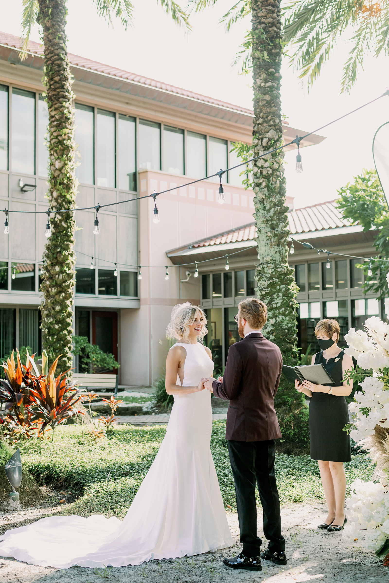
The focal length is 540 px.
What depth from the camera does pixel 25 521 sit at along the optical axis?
17.8 feet

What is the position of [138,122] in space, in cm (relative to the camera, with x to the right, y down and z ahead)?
(-196, -596, 1909)

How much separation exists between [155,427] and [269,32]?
706cm

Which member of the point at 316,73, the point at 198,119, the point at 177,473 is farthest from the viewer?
the point at 198,119

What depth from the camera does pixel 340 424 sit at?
4.81 m

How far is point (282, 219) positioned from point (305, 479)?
3.83m

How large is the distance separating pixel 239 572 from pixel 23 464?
368 centimetres

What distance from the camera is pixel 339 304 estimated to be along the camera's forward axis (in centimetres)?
1569

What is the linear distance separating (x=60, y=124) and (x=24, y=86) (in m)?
7.37

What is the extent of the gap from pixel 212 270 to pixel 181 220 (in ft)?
7.74

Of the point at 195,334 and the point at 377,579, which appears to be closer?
the point at 377,579

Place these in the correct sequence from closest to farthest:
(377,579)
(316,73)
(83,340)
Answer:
(377,579) < (316,73) < (83,340)

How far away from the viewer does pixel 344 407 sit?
16.0ft

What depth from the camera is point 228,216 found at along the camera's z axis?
21047mm

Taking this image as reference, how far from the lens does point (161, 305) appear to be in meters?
19.1

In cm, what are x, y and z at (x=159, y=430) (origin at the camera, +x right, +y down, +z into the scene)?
(-64, 251, 984)

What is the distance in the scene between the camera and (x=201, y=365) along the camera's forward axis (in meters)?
4.66

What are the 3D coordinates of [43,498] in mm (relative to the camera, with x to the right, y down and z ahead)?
(-1710, 2349, 6145)

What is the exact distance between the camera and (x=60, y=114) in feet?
34.9

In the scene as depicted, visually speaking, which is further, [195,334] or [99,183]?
[99,183]

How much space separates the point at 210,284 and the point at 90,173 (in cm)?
555

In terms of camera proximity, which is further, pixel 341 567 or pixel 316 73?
pixel 316 73

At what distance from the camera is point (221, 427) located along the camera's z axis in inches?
390
